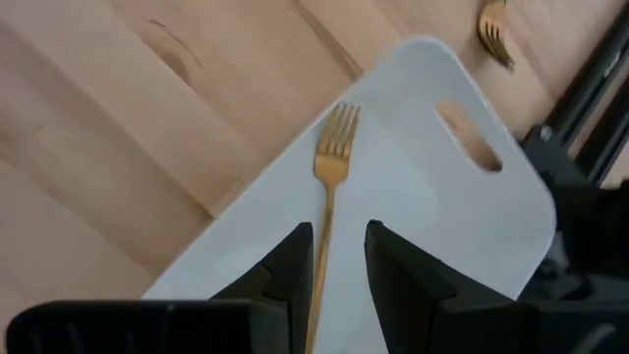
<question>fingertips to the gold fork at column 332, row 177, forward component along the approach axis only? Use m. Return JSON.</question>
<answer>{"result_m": 0.105}</answer>
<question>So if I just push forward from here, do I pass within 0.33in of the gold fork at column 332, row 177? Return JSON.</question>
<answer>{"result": false}</answer>
